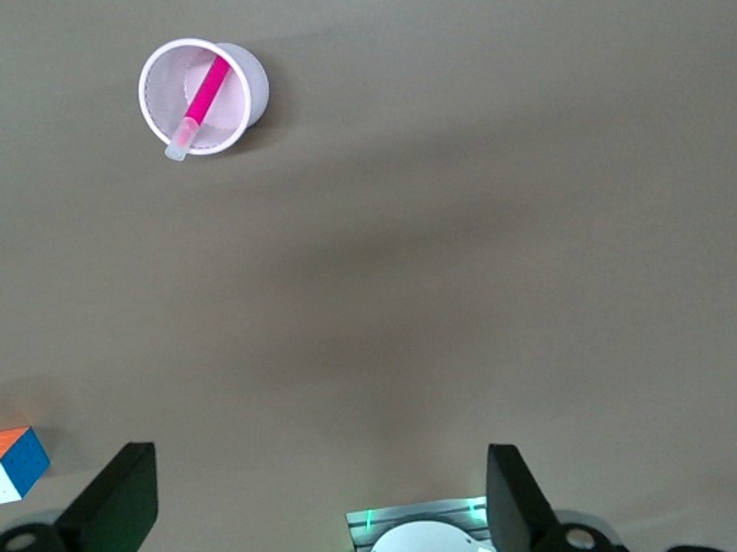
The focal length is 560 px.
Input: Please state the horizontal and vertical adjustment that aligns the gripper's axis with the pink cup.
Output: Left: 5 inches, then up: 6 inches
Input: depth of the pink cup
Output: 19 inches
